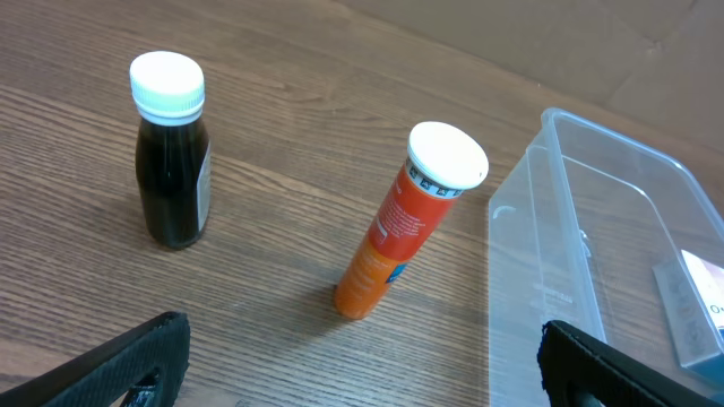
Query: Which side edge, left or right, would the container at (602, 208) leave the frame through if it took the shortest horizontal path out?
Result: right
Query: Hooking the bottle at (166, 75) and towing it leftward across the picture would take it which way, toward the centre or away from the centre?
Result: away from the centre
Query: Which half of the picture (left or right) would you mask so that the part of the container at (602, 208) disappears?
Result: right
